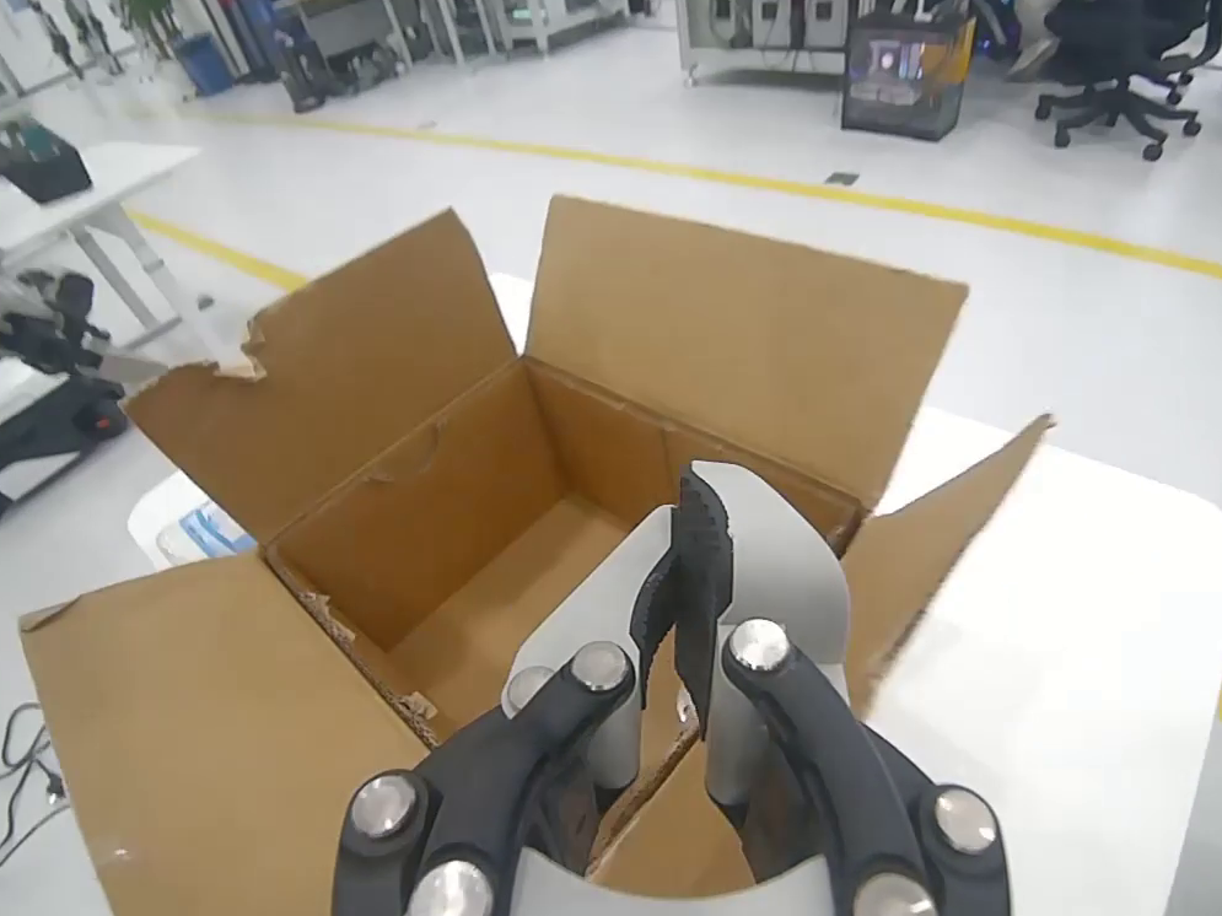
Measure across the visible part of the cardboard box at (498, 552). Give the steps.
Physical size: about 42.6 cm
Endpoints: (95, 863), (873, 264)
Size in pixels = sqrt((873 - 95)^2 + (863 - 264)^2) = 982 px
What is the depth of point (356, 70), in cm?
422.7
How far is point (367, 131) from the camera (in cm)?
355.1
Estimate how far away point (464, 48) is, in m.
4.45
